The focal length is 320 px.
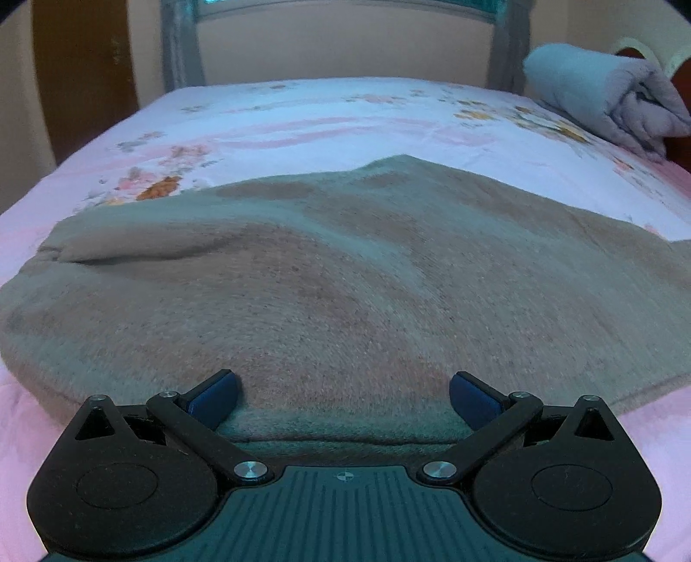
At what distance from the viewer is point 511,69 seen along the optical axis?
3.855 feet

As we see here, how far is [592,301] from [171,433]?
23.4cm

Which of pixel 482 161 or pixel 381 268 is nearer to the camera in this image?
pixel 381 268

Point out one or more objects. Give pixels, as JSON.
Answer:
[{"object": "brown wooden door", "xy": [82, 82]}, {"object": "rolled grey-lilac quilted blanket", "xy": [605, 102]}]

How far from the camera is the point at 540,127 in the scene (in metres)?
0.55

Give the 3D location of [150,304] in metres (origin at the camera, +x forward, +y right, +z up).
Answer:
(0.158, -0.109, -0.003)

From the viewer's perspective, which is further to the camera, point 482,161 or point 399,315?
point 482,161

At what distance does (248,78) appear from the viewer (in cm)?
126.1

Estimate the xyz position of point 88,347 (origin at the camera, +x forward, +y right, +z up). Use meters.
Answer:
(0.132, -0.139, -0.026)

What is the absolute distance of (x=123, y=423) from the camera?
2.65 inches

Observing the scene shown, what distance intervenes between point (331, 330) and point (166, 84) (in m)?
1.67

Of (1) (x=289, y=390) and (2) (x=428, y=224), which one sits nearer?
(1) (x=289, y=390)

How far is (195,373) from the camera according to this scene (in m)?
0.13

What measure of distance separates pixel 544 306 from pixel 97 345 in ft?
0.82

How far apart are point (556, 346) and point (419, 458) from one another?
0.311 ft

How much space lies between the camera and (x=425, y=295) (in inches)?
6.55

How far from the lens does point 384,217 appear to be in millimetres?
211

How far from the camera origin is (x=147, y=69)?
1.12 metres
